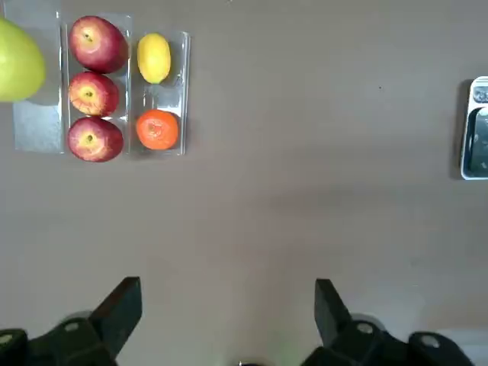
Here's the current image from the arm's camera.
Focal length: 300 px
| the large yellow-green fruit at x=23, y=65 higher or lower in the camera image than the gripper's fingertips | Higher |
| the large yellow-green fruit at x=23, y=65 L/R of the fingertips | Left |
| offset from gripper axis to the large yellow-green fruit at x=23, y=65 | Left by 30 centimetres; up by 18 centimetres |
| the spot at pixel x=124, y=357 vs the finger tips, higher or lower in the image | Lower |
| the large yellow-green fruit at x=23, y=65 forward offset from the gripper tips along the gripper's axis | 26 centimetres |
